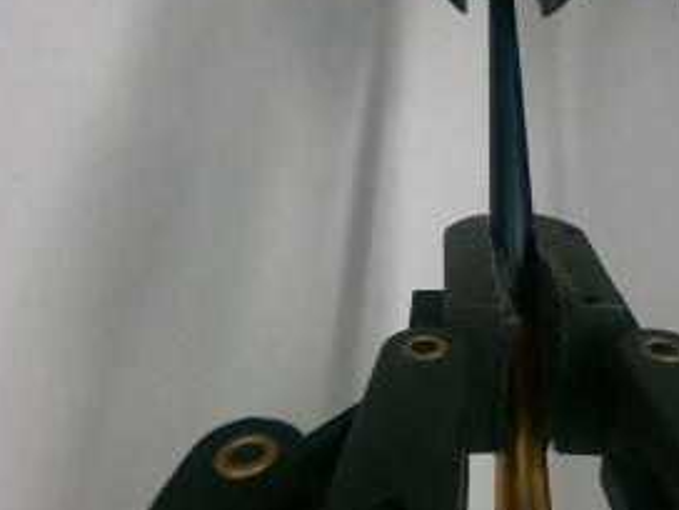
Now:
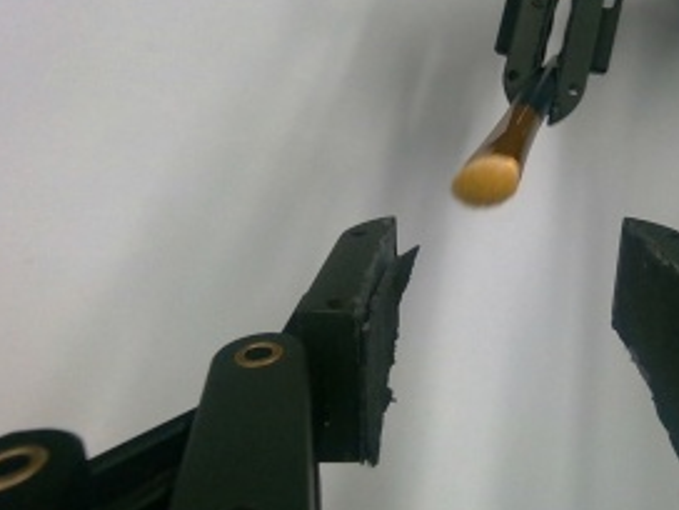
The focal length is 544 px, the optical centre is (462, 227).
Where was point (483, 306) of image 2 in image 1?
[406, 238]
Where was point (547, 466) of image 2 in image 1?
hidden
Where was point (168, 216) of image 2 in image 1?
[4, 171]
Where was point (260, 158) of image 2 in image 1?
[115, 84]
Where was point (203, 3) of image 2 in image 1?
out of view
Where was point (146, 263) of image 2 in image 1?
out of view
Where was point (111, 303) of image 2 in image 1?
out of view
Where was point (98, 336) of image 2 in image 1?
out of view
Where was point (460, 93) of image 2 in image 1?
out of view
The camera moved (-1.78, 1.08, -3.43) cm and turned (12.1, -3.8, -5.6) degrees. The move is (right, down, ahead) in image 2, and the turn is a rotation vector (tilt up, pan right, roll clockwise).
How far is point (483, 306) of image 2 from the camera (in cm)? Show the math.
Match in image 1: (406, 238)
Lens distortion: small
Without the rotation = (406, 238) rotated by (-12.1, 3.8, 5.6) degrees = (435, 351)
Disparity in x = 435 − 483 = -48 px
Pixels from centre = 435 − 462 = -27 px
Depth = (focal length × move right − pixels from centre × move ahead) / disparity = (544 × (-1.78) − (-27) × (-3.43)) / (-48) = (-968.32 − 92.61) / (-48) = -1060.93 / (-48) = 22.1 cm
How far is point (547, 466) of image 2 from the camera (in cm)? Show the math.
Match in image 1: hidden, so can't triangulate
Depth by eye ≈ 19.4 cm
